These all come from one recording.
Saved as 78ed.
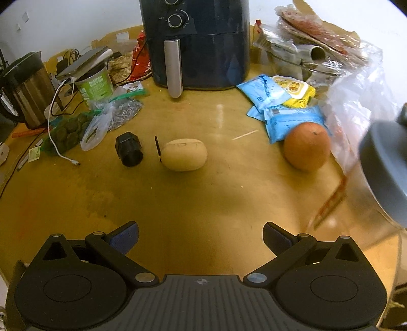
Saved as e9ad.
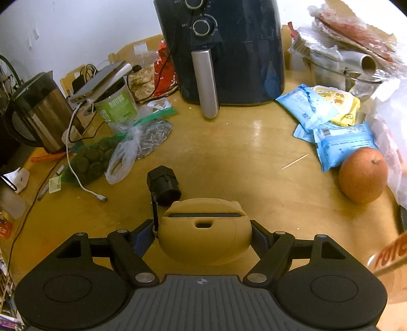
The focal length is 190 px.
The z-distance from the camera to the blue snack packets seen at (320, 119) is 11 in.
